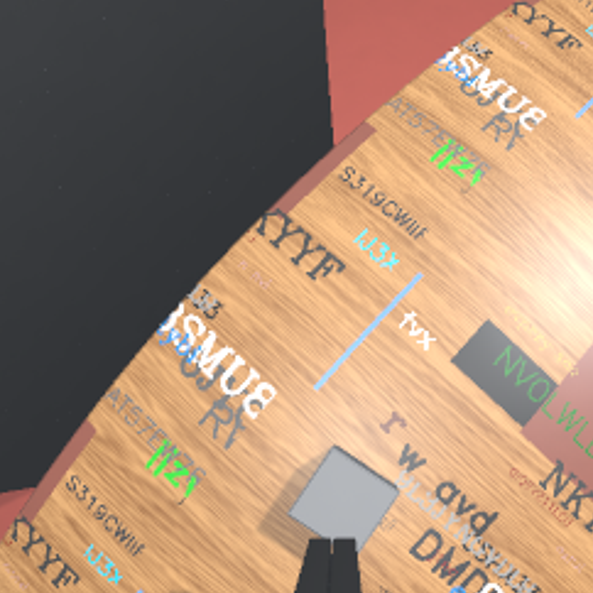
Q: What's the range from the camera to the spot at (280, 99)?
Options: 50.2 centimetres | 180.3 centimetres | 95.1 centimetres | 341.8 centimetres
A: 95.1 centimetres
Q: More than 10 centimetres between the camera and the cube at (344, 498)?
Options: No | Yes
A: Yes
Q: Of the spot at (214, 69) and the spot at (57, 584), which has the smaller depth?
Options: the spot at (57, 584) | the spot at (214, 69)
A: the spot at (57, 584)
Q: What is the distance between the camera and the spot at (562, 236)?
Options: 16.7 centimetres | 59.9 centimetres | 31.6 centimetres | 113.6 centimetres
A: 31.6 centimetres
